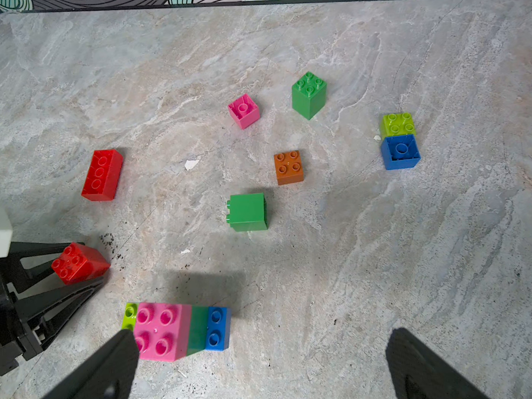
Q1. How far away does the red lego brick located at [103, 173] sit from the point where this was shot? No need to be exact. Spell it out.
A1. Three hundred forty millimetres.

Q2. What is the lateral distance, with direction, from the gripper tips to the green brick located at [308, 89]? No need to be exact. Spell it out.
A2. Sixty-five millimetres right.

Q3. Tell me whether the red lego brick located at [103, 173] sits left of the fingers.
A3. Yes.

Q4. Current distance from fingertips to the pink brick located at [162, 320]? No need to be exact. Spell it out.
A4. Ninety-nine millimetres.

